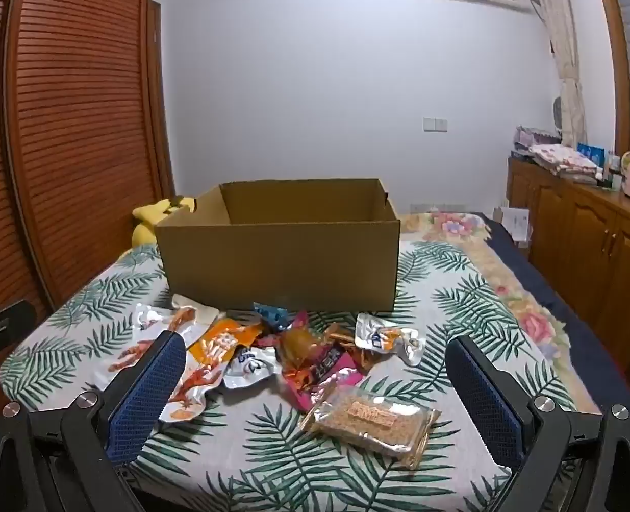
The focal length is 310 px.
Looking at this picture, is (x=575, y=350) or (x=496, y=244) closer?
(x=575, y=350)

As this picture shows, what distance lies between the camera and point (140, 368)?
0.081 meters

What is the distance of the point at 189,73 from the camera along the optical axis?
189.7 cm

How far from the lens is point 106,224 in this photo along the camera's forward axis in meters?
0.944

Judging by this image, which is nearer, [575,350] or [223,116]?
[575,350]

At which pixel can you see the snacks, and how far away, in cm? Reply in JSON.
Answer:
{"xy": [304, 355], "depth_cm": 29.2}

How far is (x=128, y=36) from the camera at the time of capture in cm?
87.6

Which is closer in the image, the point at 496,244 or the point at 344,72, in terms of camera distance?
the point at 496,244

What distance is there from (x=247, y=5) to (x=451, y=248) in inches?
85.67

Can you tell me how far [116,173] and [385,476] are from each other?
1216 mm

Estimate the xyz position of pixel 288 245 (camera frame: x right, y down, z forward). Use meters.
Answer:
(-0.030, -0.012, 0.358)

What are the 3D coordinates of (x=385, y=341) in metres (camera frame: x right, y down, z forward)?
(0.075, 0.092, 0.322)

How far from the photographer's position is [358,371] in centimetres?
30.3

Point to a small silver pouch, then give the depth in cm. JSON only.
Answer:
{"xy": [383, 337], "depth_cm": 32.6}

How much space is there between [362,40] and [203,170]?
1.492m

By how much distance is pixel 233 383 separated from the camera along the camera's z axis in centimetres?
27.1

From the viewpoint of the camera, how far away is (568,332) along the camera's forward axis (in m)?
0.627

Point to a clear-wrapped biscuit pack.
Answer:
[373, 423]

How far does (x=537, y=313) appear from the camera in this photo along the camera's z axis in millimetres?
719

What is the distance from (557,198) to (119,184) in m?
2.126
